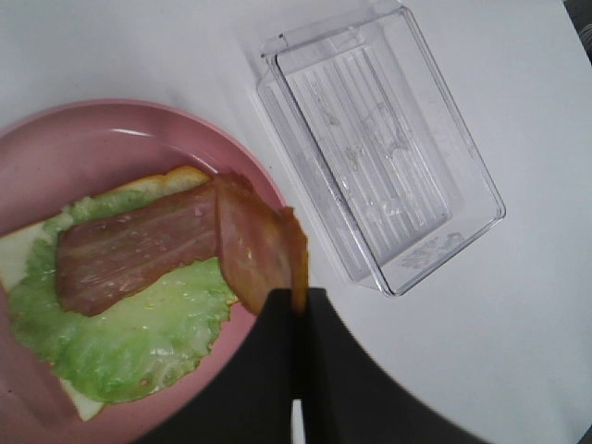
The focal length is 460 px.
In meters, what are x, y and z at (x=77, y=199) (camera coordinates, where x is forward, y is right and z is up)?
(0.279, -0.131, 0.001)

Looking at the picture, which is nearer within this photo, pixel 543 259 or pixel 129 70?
pixel 129 70

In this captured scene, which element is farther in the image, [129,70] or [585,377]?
[585,377]

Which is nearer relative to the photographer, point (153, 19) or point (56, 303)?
point (56, 303)

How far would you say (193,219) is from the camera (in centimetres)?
27.4

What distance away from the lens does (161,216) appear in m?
0.267

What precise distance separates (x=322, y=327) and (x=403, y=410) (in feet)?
0.096

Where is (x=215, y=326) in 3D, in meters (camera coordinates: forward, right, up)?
(0.278, -0.048, -0.076)

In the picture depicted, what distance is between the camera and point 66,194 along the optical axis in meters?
0.276

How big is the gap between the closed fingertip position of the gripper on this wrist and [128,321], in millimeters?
168

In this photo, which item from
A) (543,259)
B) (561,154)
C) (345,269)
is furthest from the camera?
(561,154)

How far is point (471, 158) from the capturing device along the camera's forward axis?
0.379 m

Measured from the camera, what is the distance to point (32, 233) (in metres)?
0.246

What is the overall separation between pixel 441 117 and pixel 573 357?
0.911ft

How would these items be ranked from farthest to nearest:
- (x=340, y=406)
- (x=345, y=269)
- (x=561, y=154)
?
1. (x=561, y=154)
2. (x=345, y=269)
3. (x=340, y=406)

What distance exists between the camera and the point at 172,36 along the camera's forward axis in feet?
1.064

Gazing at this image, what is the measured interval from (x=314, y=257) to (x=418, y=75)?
0.197m

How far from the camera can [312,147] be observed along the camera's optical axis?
309 mm

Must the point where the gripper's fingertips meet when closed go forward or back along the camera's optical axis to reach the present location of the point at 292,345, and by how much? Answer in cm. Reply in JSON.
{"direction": "back", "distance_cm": 2.3}

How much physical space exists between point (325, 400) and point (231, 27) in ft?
1.058

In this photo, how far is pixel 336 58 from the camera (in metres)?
0.380

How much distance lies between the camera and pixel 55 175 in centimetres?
27.4

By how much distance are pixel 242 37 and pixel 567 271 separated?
388 millimetres

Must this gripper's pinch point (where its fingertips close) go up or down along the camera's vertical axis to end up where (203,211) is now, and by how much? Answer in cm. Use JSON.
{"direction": "up", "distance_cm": 2.6}

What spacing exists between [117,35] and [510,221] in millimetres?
374

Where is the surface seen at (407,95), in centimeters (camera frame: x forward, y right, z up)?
(40.7, 10.1, 9.4)

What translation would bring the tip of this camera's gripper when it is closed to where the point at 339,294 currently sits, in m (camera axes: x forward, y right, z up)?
(0.229, 0.034, -0.040)
